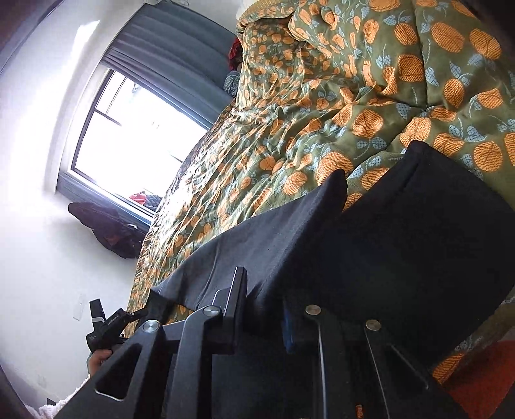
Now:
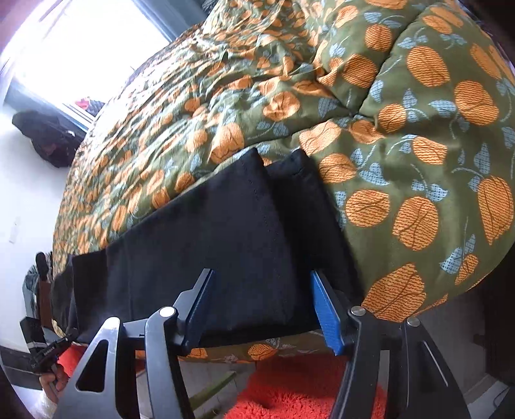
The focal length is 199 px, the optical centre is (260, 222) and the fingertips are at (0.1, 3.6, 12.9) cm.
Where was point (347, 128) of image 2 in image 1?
[431, 117]
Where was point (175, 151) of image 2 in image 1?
[273, 201]
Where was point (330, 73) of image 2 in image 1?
[389, 83]
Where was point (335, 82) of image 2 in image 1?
[398, 87]
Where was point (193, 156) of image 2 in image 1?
[302, 194]
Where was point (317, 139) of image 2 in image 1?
[417, 133]
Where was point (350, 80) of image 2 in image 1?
[408, 80]
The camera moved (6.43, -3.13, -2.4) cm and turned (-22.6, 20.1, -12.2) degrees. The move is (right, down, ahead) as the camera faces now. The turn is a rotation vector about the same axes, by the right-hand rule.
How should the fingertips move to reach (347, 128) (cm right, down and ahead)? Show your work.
Same point in image 1: (431, 117)
Lens distortion: too large to triangulate
Estimated depth ~ 14.9 cm
Right of the camera ~ 7.7 cm
Down from the camera ~ -8.2 cm
Offset = (right, down, depth) - fingertips = (7.7, -8.2, 14.9) - (0.1, 3.6, 12.9) = (7.6, -11.8, 2.0) cm
Between the fingers? no
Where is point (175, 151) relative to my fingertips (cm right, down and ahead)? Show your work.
Same point in image 1: (273, 201)
Lens distortion: too large to triangulate
Estimated depth ~ 24.4 cm
Right of the camera ~ -11.6 cm
Down from the camera ~ -9.6 cm
Offset = (right, down, depth) - fingertips = (-11.6, -9.6, 24.4) - (0.1, 3.6, 12.9) = (-11.7, -13.2, 11.5) cm
Between the fingers? no
